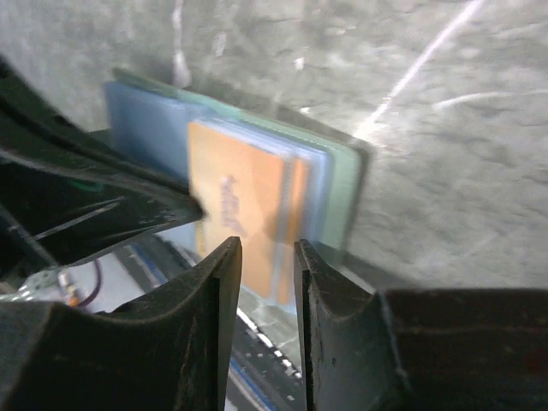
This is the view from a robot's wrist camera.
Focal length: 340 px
In the real scene, the spot at pixel <193, 82> and the spot at pixel <185, 185> are separated by 0.055 metres, point to point.
The distance between the lens and the spot at pixel <72, 297> is 0.702 metres.
For the spot at pixel <372, 290> versus the spot at pixel <211, 60>, closer to the camera is the spot at pixel <372, 290>.
The estimated depth of the spot at pixel <145, 133> from the camera is 0.188 metres.
The depth at the spot at pixel <384, 90> is 0.110 metres.
The z-distance from the camera to the spot at pixel <185, 185> is 0.181 metres.
